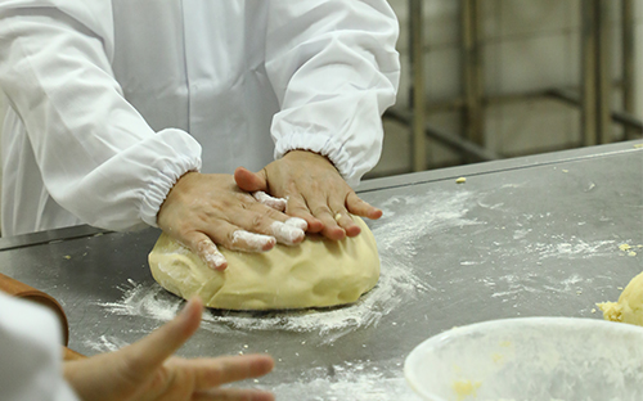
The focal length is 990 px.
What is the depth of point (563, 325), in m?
0.936
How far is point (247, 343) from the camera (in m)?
1.153
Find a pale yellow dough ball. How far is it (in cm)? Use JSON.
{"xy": [274, 273], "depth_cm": 123.1}
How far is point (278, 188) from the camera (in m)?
1.354
